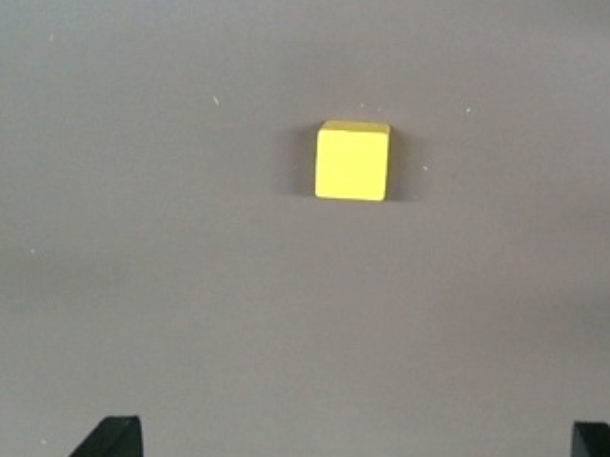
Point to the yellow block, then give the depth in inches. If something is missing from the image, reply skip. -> [352, 161], 20.4 inches
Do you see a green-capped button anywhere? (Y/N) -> N
